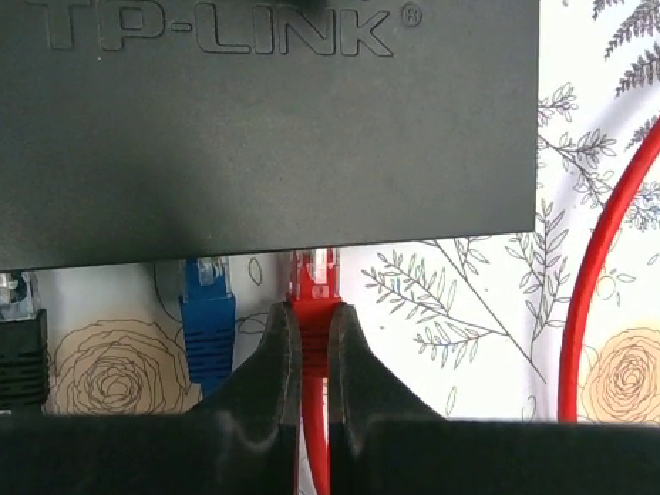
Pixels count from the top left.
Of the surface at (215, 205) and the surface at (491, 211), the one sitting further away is the surface at (491, 211).
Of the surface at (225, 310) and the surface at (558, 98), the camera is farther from the surface at (558, 98).
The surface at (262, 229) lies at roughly one hundred twenty-five millimetres from the camera.
